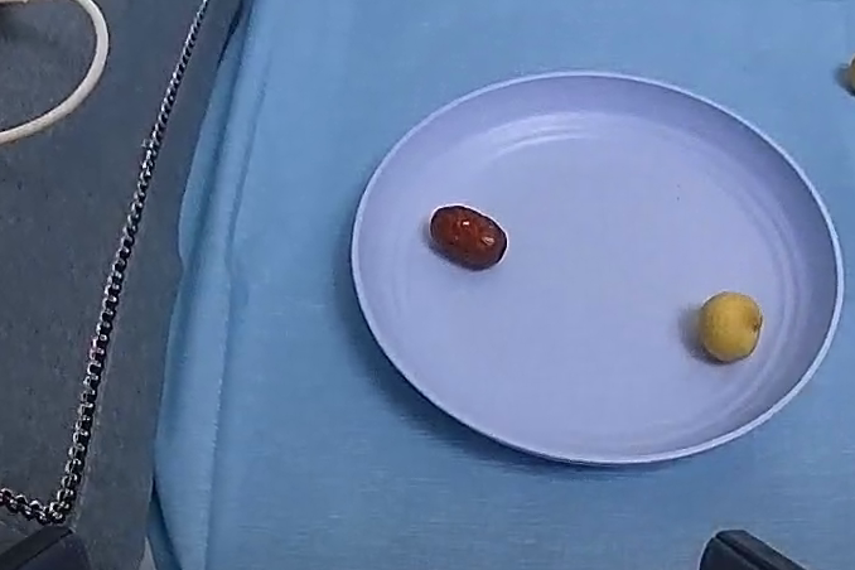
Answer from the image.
Prompt: When shrinking the frame from the right edge only, which survives the crop longest, the small yellow-green round fruit located at (733, 318) or the dark red wrinkly date located at (467, 238)?
Response: The dark red wrinkly date.

Prompt: If the image were rotated 90 degrees clockwise, would the dark red wrinkly date located at (467, 238) be above or below the small yellow-green round fruit located at (733, 318)?
Response: Above.

Prompt: Would a gripper nudging the round pale purple plate located at (634, 199) straight to the image's closest side edge push it left or right?
Response: Right.

